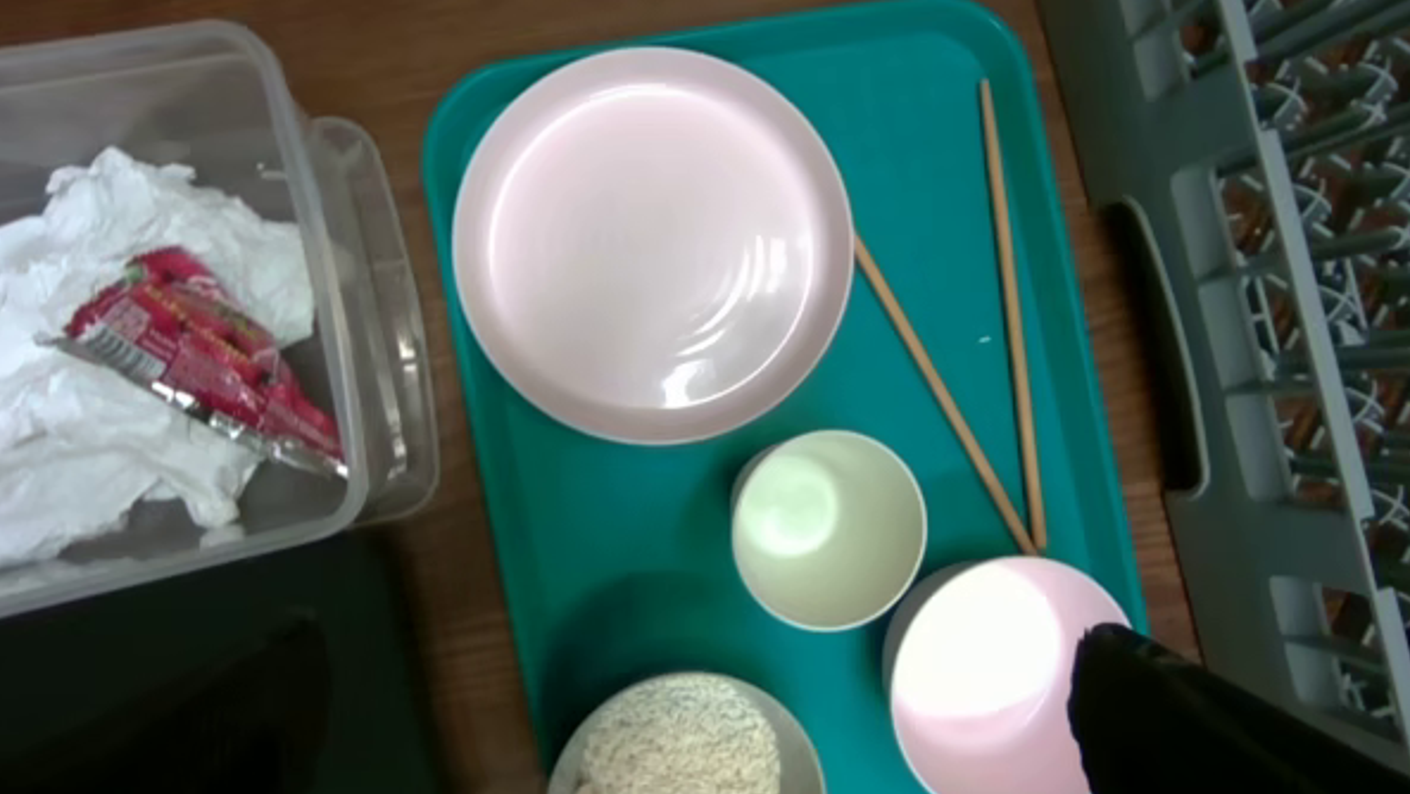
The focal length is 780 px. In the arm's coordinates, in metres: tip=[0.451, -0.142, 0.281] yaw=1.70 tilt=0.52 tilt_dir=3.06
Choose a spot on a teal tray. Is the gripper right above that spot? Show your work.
Teal tray: pixel (633, 607)
Spot straight below the gripper: (633, 480)
Error right in the picture ≈ 0.001 m
Error up in the picture ≈ -0.062 m
Picture right, in the arm's axes = (cos(yaw), sin(yaw)) = (cos(1.70), sin(1.70)) = (-0.129, 0.992)
Picture up, in the arm's axes = (-sin(yaw), cos(yaw)) = (-0.992, -0.129)
Move = error right * picture right + error up * picture up = 0.001 * (-0.129, 0.992) + (-0.062) * (-0.992, -0.129) = (0.061, 0.009) m
Target = tip + move = (0.451, -0.142) + (0.061, 0.009) = (0.512, -0.133) m
Length of the move = sqrt(0.061^2 + 0.009^2) = 0.062 m
Lined up (within 0.02 m)? 0.062 >= 0.02, so no
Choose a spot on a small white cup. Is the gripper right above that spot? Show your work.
Small white cup: pixel (828, 507)
Spot straight below the gripper: (633, 480)
Error right in the picture ≈ 0.093 m
Error up in the picture ≈ -0.012 m
Picture right, in the arm's axes = (cos(yaw), sin(yaw)) = (cos(1.70), sin(1.70)) = (-0.129, 0.992)
Picture up, in the arm's axes = (-sin(yaw), cos(yaw)) = (-0.992, -0.129)
Move = error right * picture right + error up * picture up = 0.093 * (-0.129, 0.992) + (-0.012) * (-0.992, -0.129) = (0.000, 0.094) m
Target = tip + move = (0.451, -0.142) + (0.000, 0.094) = (0.451, -0.048) m
Length of the move = sqrt(0.000^2 + 0.094^2) = 0.094 m
Lined up (within 0.02 m)? 0.094 >= 0.02, so no
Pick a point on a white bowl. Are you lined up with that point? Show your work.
White bowl: pixel (997, 616)
Spot straight below the gripper: (633, 480)
Error right in the picture ≈ 0.180 m
Error up in the picture ≈ -0.067 m
Picture right, in the arm's axes = (cos(yaw), sin(yaw)) = (cos(1.70), sin(1.70)) = (-0.129, 0.992)
Picture up, in the arm's axes = (-sin(yaw), cos(yaw)) = (-0.992, -0.129)
Move = error right * picture right + error up * picture up = 0.180 * (-0.129, 0.992) + (-0.067) * (-0.992, -0.129) = (0.043, 0.187) m
Target = tip + move = (0.451, -0.142) + (0.043, 0.187) = (0.494, 0.045) m
Length of the move = sqrt(0.043^2 + 0.187^2) = 0.192 m
Lined up (within 0.02 m)? 0.192 >= 0.02, so no
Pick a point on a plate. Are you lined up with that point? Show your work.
Plate: pixel (652, 243)
Spot straight below the gripper: (633, 480)
Error right in the picture ≈ 0.007 m
Error up in the picture ≈ 0.113 m
Picture right, in the arm's axes = (cos(yaw), sin(yaw)) = (cos(1.70), sin(1.70)) = (-0.129, 0.992)
Picture up, in the arm's axes = (-sin(yaw), cos(yaw)) = (-0.992, -0.129)
Move = error right * picture right + error up * picture up = 0.007 * (-0.129, 0.992) + 0.113 * (-0.992, -0.129) = (-0.113, -0.008) m
Target = tip + move = (0.451, -0.142) + (-0.113, -0.008) = (0.338, -0.150) m
Length of the move = sqrt((-0.113)^2 + (-0.008)^2) = 0.113 m
Lined up (within 0.02 m)? 0.113 >= 0.02, so no
